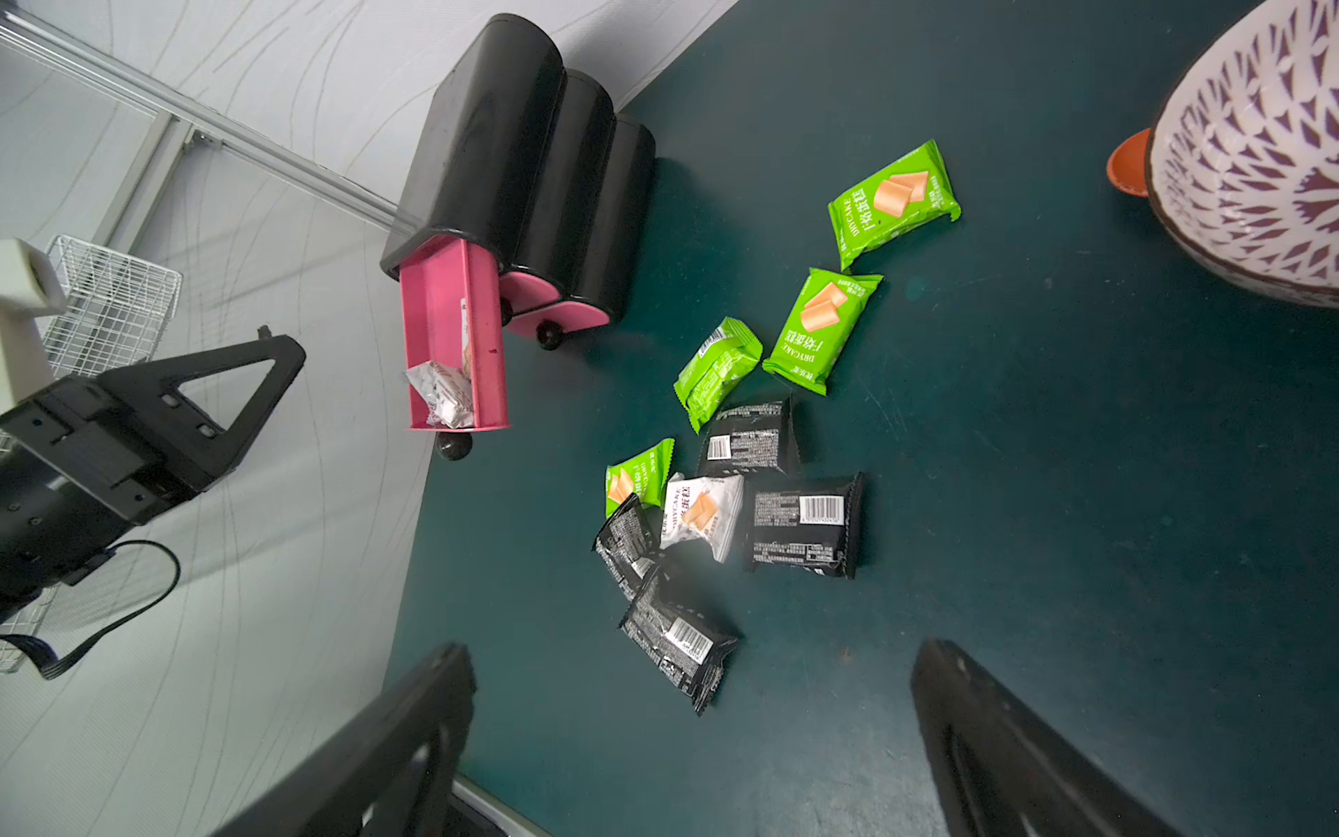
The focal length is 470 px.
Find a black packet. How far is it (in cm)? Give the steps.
Pixel: (802, 513)
Opposite edges: (750, 520), (860, 525)
Size in pixels = √((860 - 750)² + (525 - 520)²) = 110 px
Real size ≈ 6.9 cm
Distance from the camera = focal length · real size / size in pixels = 470 · 6.9 / 110 = 29.5 cm
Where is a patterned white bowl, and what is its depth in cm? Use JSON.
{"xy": [1234, 94], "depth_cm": 17.3}
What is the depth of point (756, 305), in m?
0.366
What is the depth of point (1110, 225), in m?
0.229
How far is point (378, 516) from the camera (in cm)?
77.3
